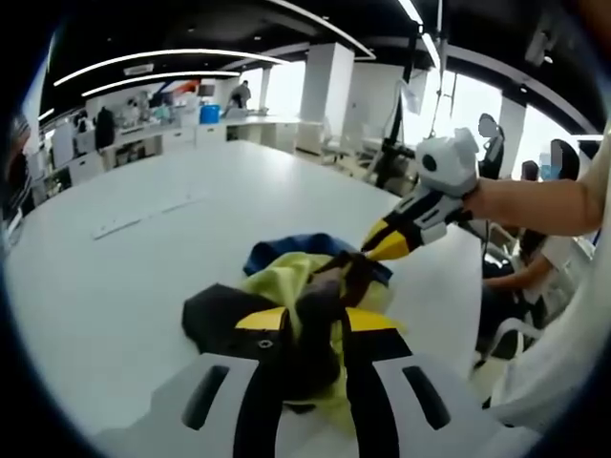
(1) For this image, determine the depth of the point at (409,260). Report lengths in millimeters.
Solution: Approximately 319 mm.
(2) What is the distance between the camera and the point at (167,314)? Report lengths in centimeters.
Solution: Roughly 16.9 cm.
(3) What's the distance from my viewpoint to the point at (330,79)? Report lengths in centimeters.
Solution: Close to 320.6 cm.
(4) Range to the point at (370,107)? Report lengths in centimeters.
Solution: Somewhere near 387.9 cm.
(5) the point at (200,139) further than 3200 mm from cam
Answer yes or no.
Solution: no
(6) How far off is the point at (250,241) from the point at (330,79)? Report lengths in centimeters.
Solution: Estimated: 408.6 cm.
